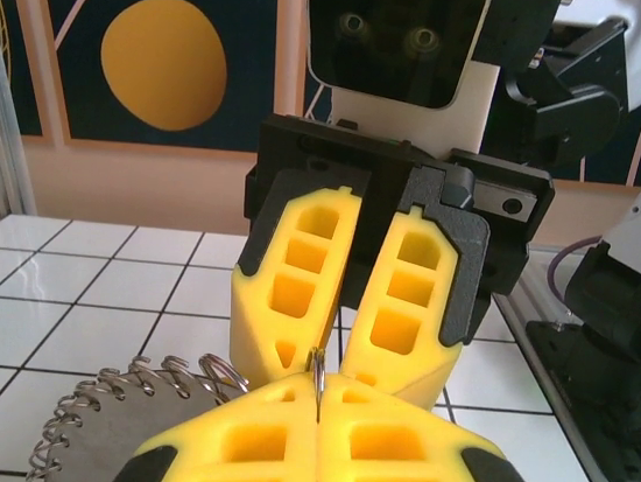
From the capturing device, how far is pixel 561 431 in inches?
16.47

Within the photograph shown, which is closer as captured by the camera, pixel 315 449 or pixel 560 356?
pixel 315 449

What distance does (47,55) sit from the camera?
63.0cm

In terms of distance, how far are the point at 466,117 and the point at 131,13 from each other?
0.611 metres

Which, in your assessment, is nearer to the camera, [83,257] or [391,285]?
[391,285]

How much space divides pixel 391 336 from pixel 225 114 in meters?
0.608

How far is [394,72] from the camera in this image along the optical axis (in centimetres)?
12.7

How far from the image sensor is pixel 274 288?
0.385 ft

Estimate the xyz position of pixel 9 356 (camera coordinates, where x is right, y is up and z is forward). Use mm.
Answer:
(-297, -111, 435)

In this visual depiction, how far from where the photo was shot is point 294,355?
10.6 centimetres

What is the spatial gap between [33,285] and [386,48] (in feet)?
1.830

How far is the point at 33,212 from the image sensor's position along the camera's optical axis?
28.95 inches

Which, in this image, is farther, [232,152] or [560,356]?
[232,152]

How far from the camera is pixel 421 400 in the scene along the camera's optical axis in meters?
0.109

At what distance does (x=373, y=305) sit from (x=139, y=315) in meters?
0.451

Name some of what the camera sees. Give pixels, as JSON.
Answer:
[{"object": "keyring", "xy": [318, 379]}]

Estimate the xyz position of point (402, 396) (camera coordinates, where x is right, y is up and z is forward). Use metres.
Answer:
(0.018, -0.035, 0.104)

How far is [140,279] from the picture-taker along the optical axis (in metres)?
0.566
